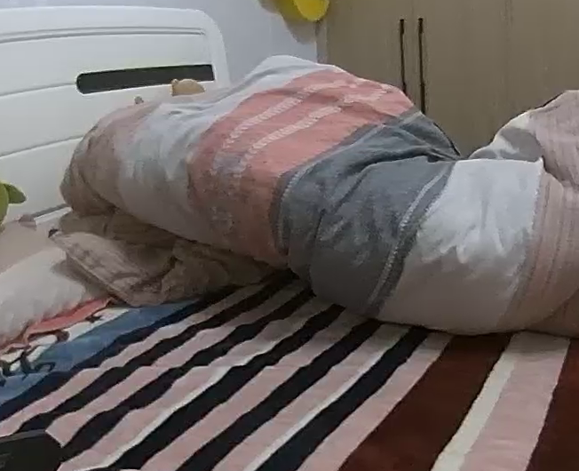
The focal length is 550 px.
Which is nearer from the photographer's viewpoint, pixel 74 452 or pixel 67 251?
pixel 74 452

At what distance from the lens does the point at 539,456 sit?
414 mm

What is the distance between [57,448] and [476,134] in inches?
84.51

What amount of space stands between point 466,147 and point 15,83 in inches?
65.86

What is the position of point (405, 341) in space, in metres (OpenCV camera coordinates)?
(0.151, 0.137, 0.693)

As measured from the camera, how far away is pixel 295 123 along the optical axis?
766mm

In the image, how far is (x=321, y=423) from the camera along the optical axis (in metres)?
0.514

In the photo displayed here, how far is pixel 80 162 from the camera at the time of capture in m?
0.941

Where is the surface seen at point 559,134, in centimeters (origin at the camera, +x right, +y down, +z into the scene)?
(36.7, -15.3, 68.7)

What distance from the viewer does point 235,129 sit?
0.739 meters

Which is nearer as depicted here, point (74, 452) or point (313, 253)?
point (74, 452)

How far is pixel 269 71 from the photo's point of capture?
2.980 ft

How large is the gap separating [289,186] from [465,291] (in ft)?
0.807

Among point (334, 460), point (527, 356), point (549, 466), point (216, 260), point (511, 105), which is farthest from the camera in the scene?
point (511, 105)

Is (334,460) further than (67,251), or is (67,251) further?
(67,251)

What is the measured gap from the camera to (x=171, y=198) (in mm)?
789

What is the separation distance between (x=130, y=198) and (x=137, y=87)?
722 mm

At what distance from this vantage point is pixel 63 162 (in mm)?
1250

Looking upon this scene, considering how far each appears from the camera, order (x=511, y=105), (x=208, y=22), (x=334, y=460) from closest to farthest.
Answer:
(x=334, y=460) → (x=208, y=22) → (x=511, y=105)

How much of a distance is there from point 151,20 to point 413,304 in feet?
4.047

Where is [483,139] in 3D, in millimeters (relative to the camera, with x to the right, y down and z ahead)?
(763, -407, 2082)

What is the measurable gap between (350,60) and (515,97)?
736 millimetres

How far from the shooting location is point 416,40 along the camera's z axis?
7.000 ft
